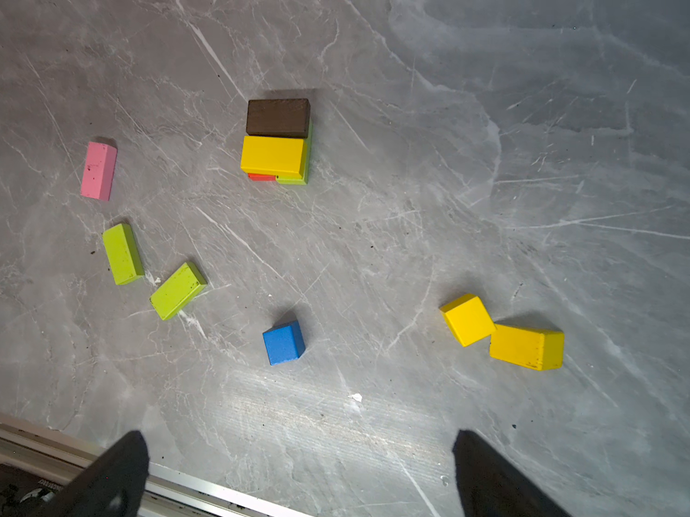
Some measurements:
more distant: the yellow wooden cube near (465, 313) or the pink block near (101, 153): The pink block
the brown bar near (277, 118) grasp width: 3.3 cm
est. length of the brown bar near (277, 118): 6.1 cm
the yellow wooden cube near (465, 313) breadth: 3.1 cm
measured distance the pink block near (101, 153) to the brown bar near (277, 118): 21.9 cm
